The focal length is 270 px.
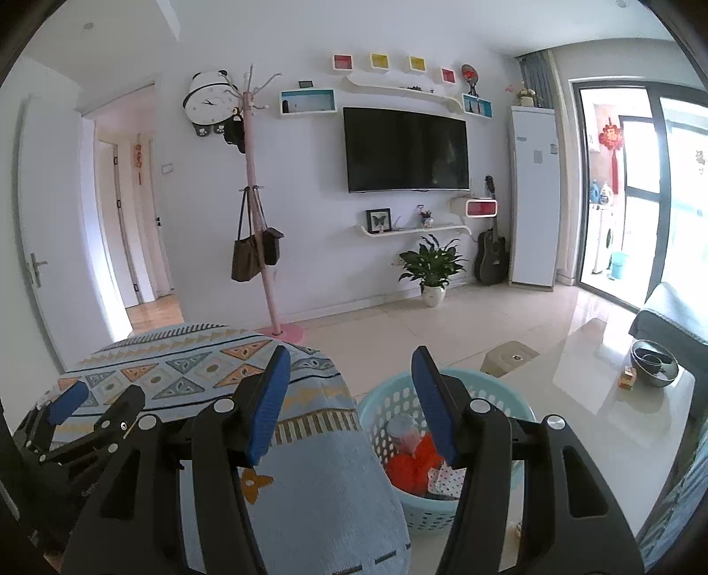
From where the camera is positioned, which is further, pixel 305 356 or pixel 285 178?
pixel 285 178

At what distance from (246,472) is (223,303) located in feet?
5.810

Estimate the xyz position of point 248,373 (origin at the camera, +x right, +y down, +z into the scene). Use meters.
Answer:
(-0.136, 0.111, 0.322)

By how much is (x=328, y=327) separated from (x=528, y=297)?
1715 mm

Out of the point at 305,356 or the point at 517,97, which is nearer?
the point at 305,356

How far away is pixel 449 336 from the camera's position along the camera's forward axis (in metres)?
1.642

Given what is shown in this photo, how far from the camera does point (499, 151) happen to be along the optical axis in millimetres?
2046

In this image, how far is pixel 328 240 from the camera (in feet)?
6.095

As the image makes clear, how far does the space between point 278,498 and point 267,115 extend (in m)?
1.871

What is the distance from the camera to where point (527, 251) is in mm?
2090

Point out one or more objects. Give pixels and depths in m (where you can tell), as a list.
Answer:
- beige stool (509, 356): 0.981 m
- pink coat stand (261, 248): 1.507 m
- teal laundry basket (482, 384): 0.393 m
- patterned blue blanket (177, 367): 0.333 m
- dark bowl (654, 363)
- potted plant (432, 266): 1.901 m

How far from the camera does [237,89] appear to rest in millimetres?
1279

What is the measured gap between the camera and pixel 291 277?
1.858 metres

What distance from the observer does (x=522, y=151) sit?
1.792 m

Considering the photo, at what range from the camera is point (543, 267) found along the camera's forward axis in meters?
2.056

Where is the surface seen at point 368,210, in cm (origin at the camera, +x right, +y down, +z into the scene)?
(10.9, -54.3, 187.4)

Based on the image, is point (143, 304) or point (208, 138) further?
point (143, 304)

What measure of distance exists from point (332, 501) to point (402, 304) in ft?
6.523
